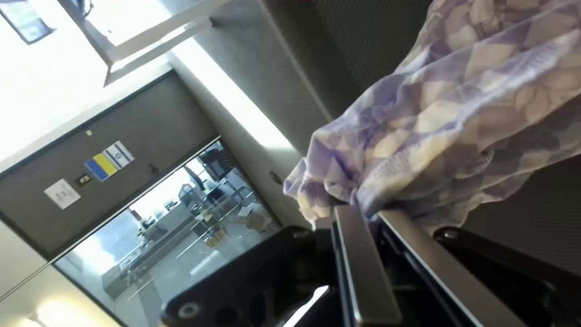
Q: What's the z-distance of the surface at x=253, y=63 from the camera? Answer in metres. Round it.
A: 2.89 m
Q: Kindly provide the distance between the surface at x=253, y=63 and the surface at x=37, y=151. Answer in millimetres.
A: 2899 mm
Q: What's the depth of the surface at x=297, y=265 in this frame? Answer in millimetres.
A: 114 mm
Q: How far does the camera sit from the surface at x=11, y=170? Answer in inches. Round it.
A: 148 in
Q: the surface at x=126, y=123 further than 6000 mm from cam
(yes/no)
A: no
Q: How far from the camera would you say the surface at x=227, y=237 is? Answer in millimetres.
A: 5384 mm
